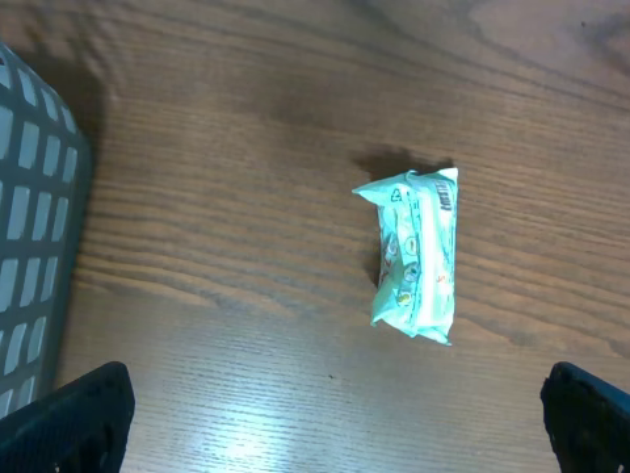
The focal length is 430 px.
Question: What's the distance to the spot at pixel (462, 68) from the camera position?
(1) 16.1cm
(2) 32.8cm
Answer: (2)

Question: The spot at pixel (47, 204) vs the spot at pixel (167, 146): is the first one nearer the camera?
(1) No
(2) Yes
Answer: (2)

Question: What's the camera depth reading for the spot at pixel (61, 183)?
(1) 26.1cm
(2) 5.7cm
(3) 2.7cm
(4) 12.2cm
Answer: (1)

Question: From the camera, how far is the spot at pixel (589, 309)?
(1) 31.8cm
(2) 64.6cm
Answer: (1)

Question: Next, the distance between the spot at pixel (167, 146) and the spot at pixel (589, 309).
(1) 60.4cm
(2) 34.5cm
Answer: (2)

